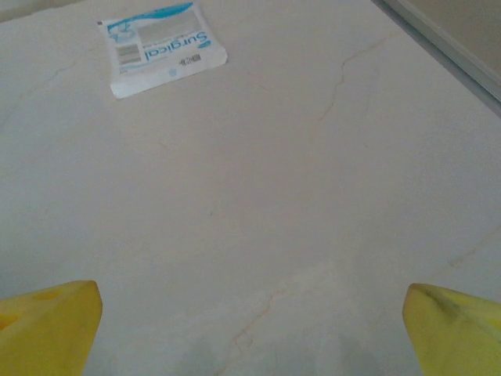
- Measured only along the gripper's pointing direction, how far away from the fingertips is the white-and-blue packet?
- ~23.1 cm
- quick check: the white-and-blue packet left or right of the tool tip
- left
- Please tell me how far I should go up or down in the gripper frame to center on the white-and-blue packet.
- up 6.2 cm
